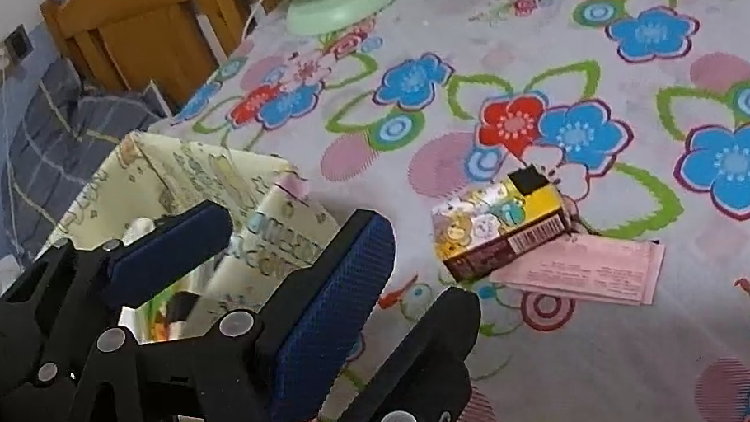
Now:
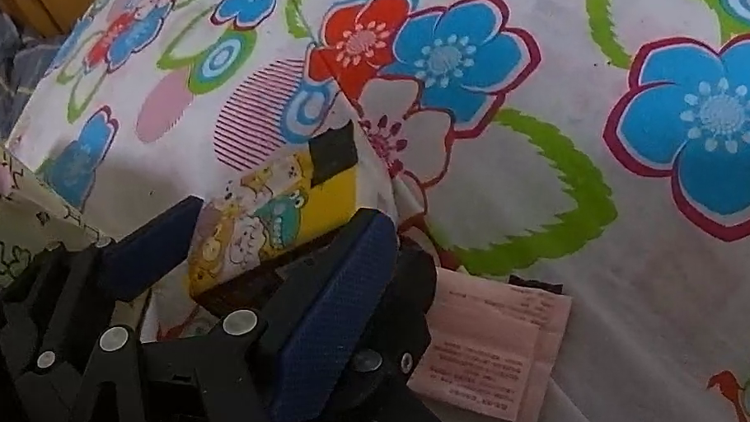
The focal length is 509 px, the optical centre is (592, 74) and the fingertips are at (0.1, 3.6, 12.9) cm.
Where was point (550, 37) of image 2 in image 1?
[638, 124]
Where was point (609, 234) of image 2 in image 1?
[680, 219]
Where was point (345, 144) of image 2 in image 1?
[533, 176]
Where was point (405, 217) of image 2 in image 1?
[569, 215]
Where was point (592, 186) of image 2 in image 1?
[669, 198]
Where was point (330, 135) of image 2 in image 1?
[519, 173]
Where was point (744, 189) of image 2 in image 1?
[748, 198]
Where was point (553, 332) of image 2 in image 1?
[656, 260]
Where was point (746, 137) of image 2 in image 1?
[749, 173]
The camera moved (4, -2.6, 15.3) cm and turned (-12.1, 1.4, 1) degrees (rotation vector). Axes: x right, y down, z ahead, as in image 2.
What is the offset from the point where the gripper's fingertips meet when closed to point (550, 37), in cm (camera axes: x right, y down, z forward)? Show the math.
Same point in image 1: (638, 124)
Lens distortion: small
Without the rotation = (638, 124) rotated by (12.1, -1.4, -1) degrees = (625, 15)
Parallax in x = 625 - 550 = 75 px
Pixels from centre = 625 - 592 = 33 px
Depth = (focal length · move right - pixels from centre · move ahead) / parallax = (509 · 4 - 33 · 15.3) / 75 = (2036 - 504.9) / 75 = 1531.1 / 75 = 20.4 cm
Right of the camera = (x - centre x) · depth / focal length = (550 - 592) · 20.4 / 509 = -1.7 cm
Down from the camera = (y - centre y) · depth / focal length = (37 - 74) · 20.4 / 509 = -1.5 cm
Offset = (right, down, depth) - fingertips = (-1.7, -1.5, 20.4) - (0.1, 3.6, 12.9) = (-1.8, -5.1, 7.5) cm
Between the fingers? no
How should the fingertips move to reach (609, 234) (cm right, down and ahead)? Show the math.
Same point in image 1: (680, 219)
Lens distortion: small
Without the rotation = (680, 219) rotated by (12.1, -1.4, -1) degrees = (666, 106)
Parallax in y = 106 - 234 = -128 px
Pixels from centre = 106 - 74 = 32 px
Depth = (focal length · move down - pixels from centre · move ahead) / parallax = (509 · (-2.6) - 32 · 15.3) / (-128) = (-1323.4 - 489.6) / (-128) = -1813 / (-128) = 14.2 cm
Right of the camera ≈ 0.5 cm
Down from the camera ≈ 4.6 cm
Offset = (right, down, depth) - fingertips = (0.5, 4.6, 14.2) - (0.1, 3.6, 12.9) = (0.4, 1.0, 1.3) cm
Between the fingers? maybe
